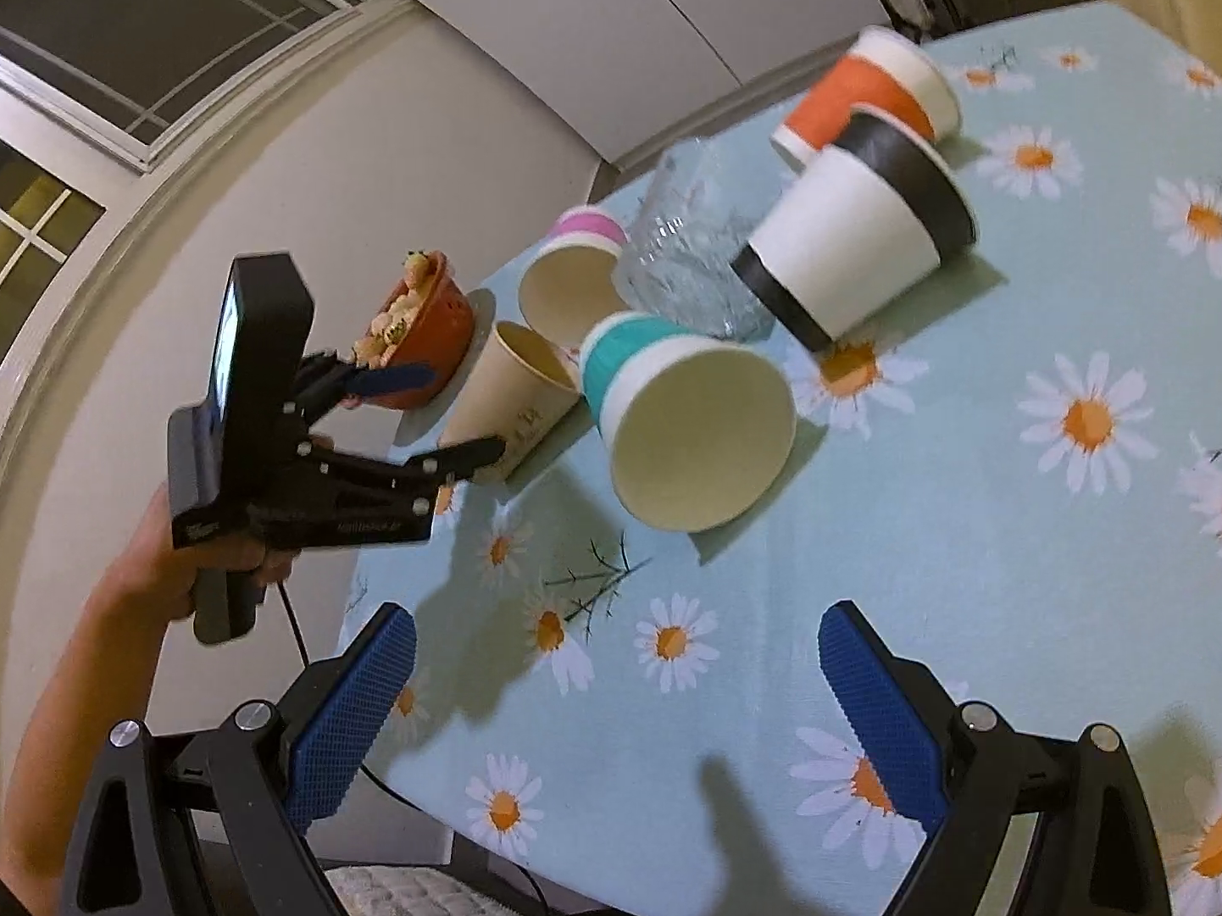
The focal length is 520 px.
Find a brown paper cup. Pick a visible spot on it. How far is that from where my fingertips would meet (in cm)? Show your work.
Where the fingertips would meet: pixel (617, 612), depth ≈ 12.9 cm
Brown paper cup: pixel (518, 392), depth ≈ 28.2 cm
Forward = object depth - fingertip depth = 28.2 - 12.9 = 15.3 cm
Right of the fingertips ≈ -5.3 cm
Down from the fingertips ≈ -7.8 cm
Straight-line distance = √(forward² + right² + down²) = √(15.3² + (-5.3)² + (-7.8)²) = 18.0 cm
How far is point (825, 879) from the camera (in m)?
0.12
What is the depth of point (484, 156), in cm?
110.5
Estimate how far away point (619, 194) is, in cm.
41.9
